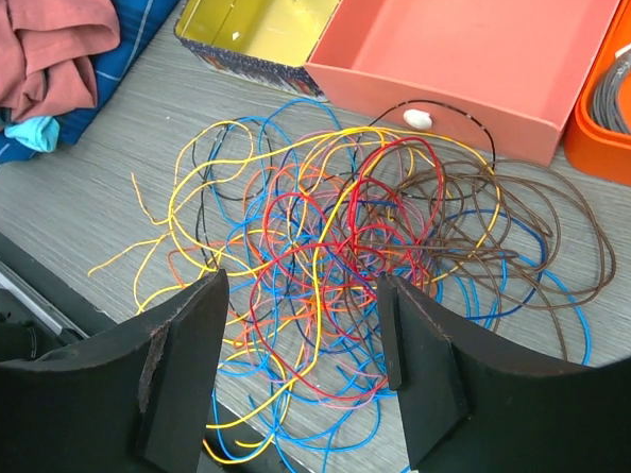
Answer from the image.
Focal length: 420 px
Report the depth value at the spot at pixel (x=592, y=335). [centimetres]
25.9 centimetres
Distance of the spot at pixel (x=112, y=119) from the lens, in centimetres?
49.2 centimetres
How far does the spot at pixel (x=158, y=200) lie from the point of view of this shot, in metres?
0.432 metres
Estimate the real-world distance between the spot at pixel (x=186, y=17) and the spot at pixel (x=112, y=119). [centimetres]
16.5 centimetres
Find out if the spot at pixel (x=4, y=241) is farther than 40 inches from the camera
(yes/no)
No
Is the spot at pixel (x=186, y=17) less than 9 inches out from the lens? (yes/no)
No
